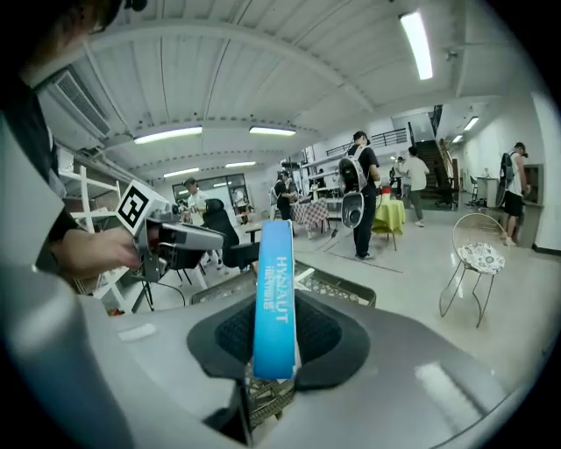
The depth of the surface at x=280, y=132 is 8.9 ft.
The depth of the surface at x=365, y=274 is 4.5 ft.
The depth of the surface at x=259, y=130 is 8.0 ft.
